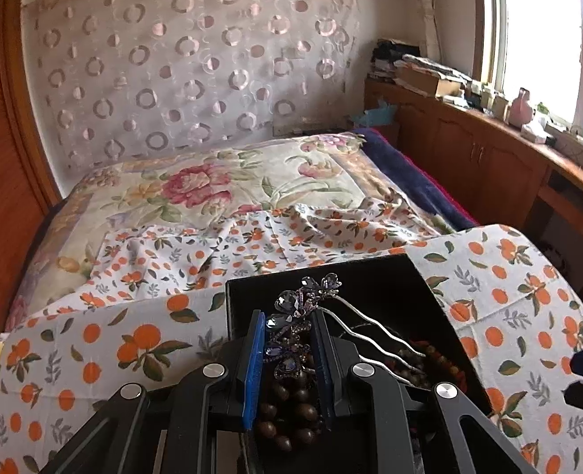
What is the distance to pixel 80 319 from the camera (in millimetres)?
200

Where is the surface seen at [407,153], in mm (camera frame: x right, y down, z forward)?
(773, -562, 1659)

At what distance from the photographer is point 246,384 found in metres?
0.073

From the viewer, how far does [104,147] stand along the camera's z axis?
1.547 meters

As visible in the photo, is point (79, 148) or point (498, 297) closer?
point (498, 297)

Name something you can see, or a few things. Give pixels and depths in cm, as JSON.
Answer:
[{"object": "jewelled hairpin", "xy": [301, 303], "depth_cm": 13.4}, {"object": "black box", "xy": [400, 276], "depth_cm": 18.1}]

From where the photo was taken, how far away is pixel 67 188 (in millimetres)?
1564

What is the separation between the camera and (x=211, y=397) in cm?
6.8

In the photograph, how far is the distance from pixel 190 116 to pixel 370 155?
1258mm

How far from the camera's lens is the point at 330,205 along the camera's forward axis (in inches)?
32.07

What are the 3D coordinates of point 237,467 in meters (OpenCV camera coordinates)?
(-0.033, 0.141, 0.121)

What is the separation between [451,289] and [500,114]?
1.550 meters

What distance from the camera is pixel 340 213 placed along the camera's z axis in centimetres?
75.0

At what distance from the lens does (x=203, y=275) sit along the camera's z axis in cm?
58.7

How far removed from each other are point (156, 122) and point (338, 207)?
59.00 inches

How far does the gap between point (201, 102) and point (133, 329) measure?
1.813 m

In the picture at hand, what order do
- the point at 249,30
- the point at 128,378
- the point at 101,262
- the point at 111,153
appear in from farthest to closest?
1. the point at 111,153
2. the point at 249,30
3. the point at 101,262
4. the point at 128,378
